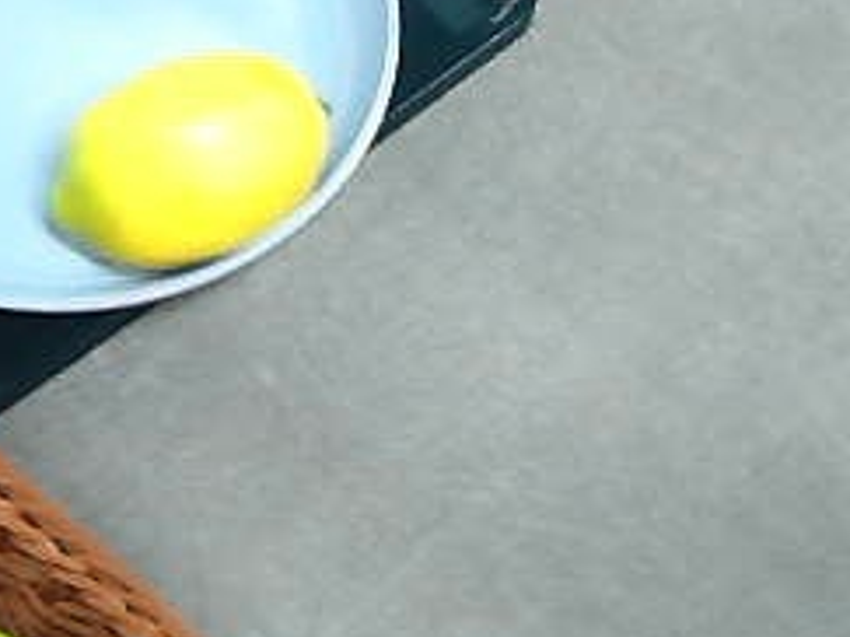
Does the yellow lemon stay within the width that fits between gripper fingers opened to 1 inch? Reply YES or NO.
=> NO
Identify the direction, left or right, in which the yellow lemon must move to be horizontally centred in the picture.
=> right
